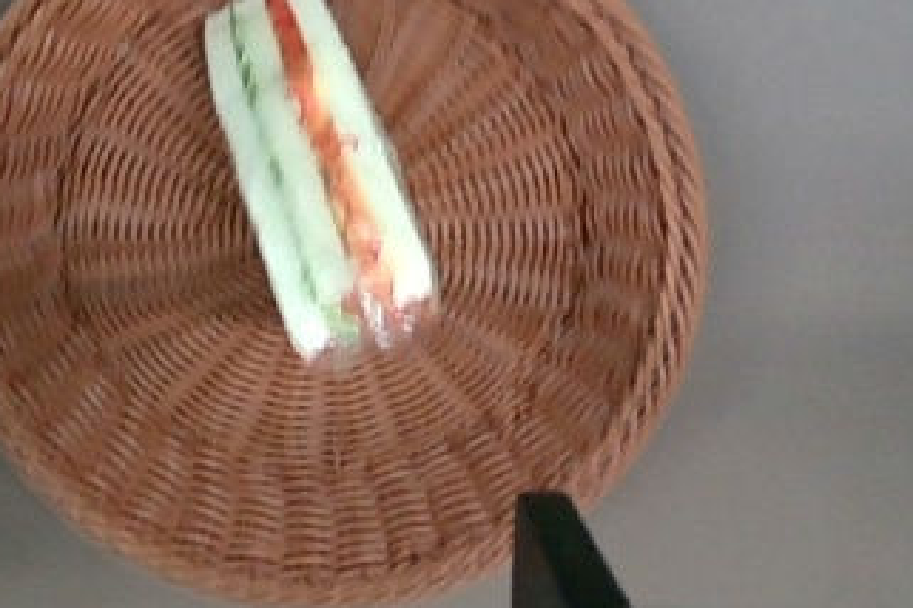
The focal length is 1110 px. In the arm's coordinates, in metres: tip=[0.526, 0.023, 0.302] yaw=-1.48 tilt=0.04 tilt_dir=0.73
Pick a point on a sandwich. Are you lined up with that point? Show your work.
Sandwich: pixel (317, 163)
Going straight down, the gripper lands at: (312, 232)
Offset right in the image ≈ 0.002 m
Offset up in the image ≈ 0.019 m
Image right, in the arm's axes = (cos(yaw), sin(yaw)) = (cos(-1.48), sin(-1.48)) = (0.091, -0.996)
Image up, in the arm's axes = (-sin(yaw), cos(yaw)) = (0.996, 0.091)
Move = offset right · image right + offset up · image up = 0.002 · (0.091, -0.996) + 0.019 · (0.996, 0.091) = (0.019, 0.000) m
New position = tip + move = (0.526, 0.023) + (0.019, 0.000) = (0.545, 0.023) m
Distance to move = √(0.019² + 0.000²) = 0.019 m
Lined up (within 0.02 m)? 0.019 < 0.02, so yes
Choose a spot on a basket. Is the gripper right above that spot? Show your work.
Basket: pixel (556, 390)
Going straight down, the gripper lands at: (312, 232)
Offset right in the image ≈ 0.095 m
Offset up in the image ≈ -0.088 m
Image right, in the arm's axes = (cos(yaw), sin(yaw)) = (cos(-1.48), sin(-1.48)) = (0.091, -0.996)
Image up, in the arm's axes = (-sin(yaw), cos(yaw)) = (0.996, 0.091)
Move = offset right · image right + offset up · image up = 0.095 · (0.091, -0.996) + (-0.088) · (0.996, 0.091) = (-0.079, -0.103) m
New position = tip + move = (0.526, 0.023) + (-0.079, -0.103) = (0.447, -0.080) m
Distance to move = √((-0.079)² + (-0.103)²) = 0.130 m
Lined up (within 0.02 m)? 0.130 ≥ 0.02, so no
